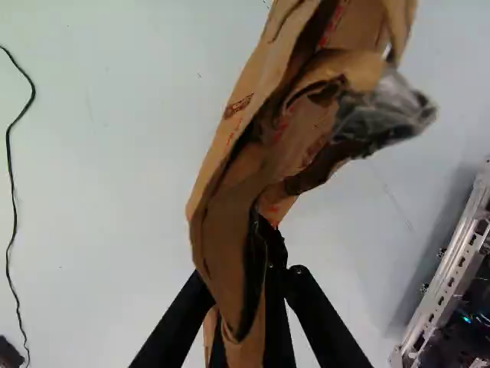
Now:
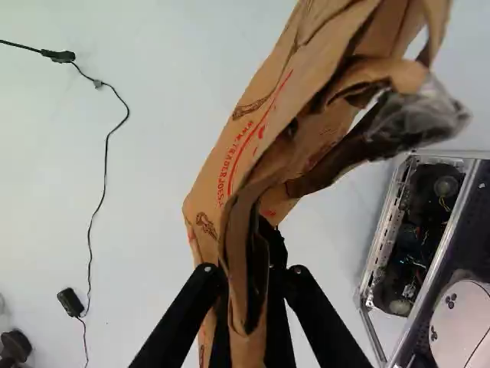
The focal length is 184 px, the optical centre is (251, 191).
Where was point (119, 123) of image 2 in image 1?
[23, 110]
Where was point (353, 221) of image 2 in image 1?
[395, 258]
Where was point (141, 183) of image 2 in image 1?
[67, 205]
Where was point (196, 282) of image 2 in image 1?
on the gripper
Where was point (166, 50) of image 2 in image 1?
out of view
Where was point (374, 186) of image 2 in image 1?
[431, 210]
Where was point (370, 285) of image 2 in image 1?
[419, 349]
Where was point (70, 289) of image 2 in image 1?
[2, 337]
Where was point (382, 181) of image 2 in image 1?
[442, 203]
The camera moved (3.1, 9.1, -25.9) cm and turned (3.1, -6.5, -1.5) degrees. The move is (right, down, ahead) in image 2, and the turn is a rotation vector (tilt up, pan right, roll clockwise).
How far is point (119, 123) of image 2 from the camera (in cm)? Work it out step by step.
Match in image 1: (23, 110)
Lens distortion: too large to triangulate
Depth ≈ 79.6 cm
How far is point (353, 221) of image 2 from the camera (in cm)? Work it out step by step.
Match in image 1: (395, 258)
Lens distortion: small
Without the rotation = (395, 258) rotated by (-3.1, 6.5, 1.5) degrees = (434, 282)
Shift in x = 434 - 353 = 81 px
Pixels from centre = 434 - 251 = 183 px
Depth = (focal length * move right - pixels from centre * move ahead) / shift = (184 * 3.1 - 183 * (-25.9)) / 81 = (570.4 - (-4739.7)) / 81 = 5310.1 / 81 = 65.6 cm
